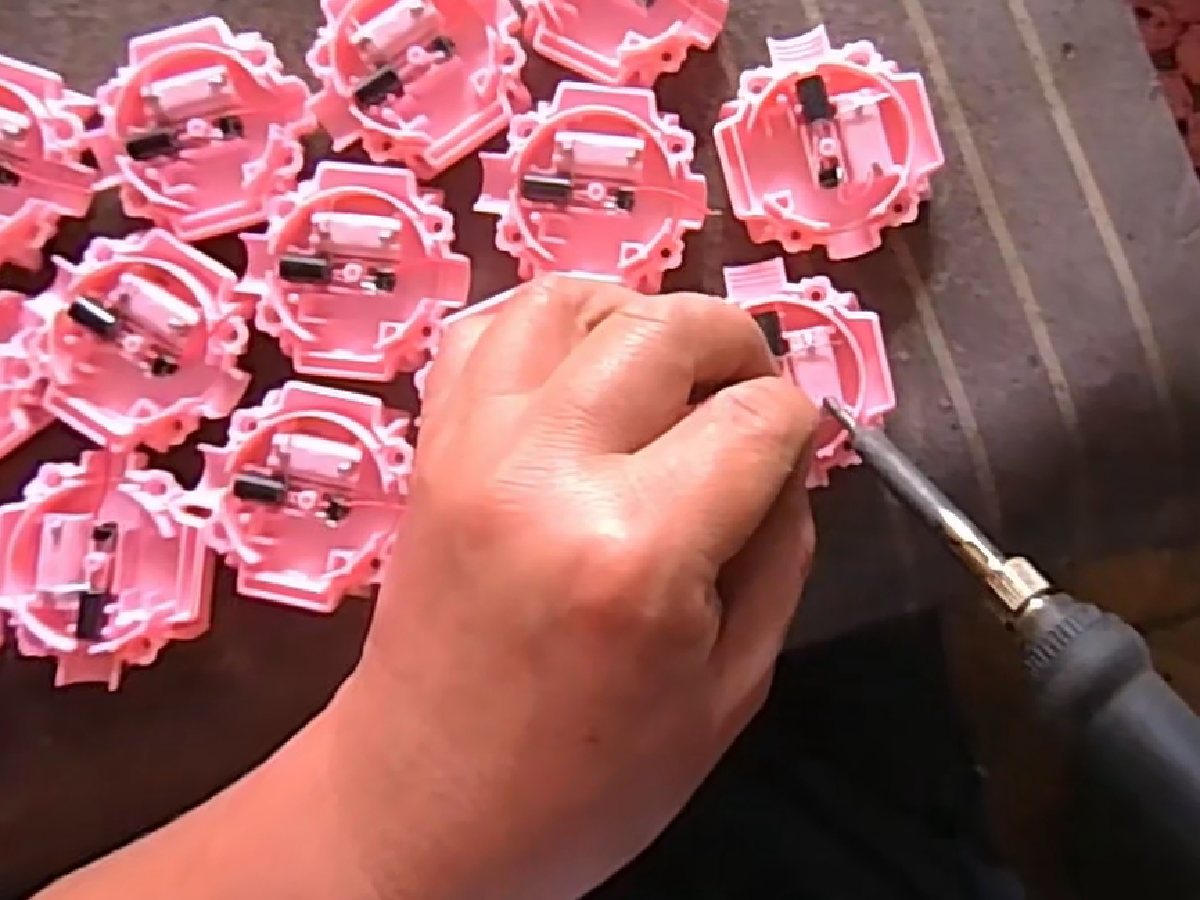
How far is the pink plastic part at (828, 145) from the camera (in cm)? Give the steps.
Edges: (825, 30), (826, 257)
Actual size ~ 5.7 cm
Size in pixels = sqrt((826 - 825)**2 + (257 - 30)**2) = 227 px
Focal length ~ 1000 px
Distance from the camera = focal length * actual size / size in pixels = 1000 * 5.7 / 227 = 25.1 cm
